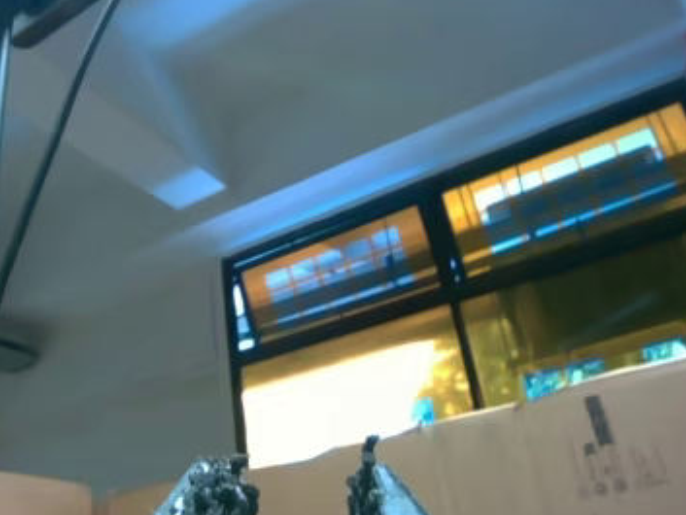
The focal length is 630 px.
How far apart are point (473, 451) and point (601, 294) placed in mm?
2234

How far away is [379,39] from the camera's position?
285.9 centimetres

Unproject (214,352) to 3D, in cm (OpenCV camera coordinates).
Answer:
(-70.9, 52.4, 343.5)

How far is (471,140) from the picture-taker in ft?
10.27

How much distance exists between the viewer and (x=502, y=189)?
327.3 centimetres

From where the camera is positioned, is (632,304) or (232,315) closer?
(632,304)

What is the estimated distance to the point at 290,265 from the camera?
11.905ft

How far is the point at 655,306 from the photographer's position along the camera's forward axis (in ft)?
9.30

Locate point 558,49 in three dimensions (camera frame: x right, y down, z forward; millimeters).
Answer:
(933, -904, 2801)

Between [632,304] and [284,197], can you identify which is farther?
[284,197]

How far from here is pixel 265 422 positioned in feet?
10.98

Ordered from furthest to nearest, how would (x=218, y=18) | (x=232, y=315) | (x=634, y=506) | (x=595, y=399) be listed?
(x=232, y=315) → (x=218, y=18) → (x=595, y=399) → (x=634, y=506)

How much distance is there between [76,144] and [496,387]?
2159 mm

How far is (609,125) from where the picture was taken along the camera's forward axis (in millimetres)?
3142

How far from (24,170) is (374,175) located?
6.114 feet

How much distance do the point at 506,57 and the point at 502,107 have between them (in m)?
0.22

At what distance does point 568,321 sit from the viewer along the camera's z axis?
2972mm

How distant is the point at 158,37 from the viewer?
2.71 meters

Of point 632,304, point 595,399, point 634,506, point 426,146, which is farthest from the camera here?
point 426,146

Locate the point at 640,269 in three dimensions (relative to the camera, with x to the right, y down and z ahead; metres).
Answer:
(1.327, 0.053, 2.903)

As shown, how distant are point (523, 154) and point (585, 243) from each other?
0.57 metres

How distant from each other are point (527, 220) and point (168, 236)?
73.42 inches

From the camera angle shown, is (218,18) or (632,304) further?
(632,304)
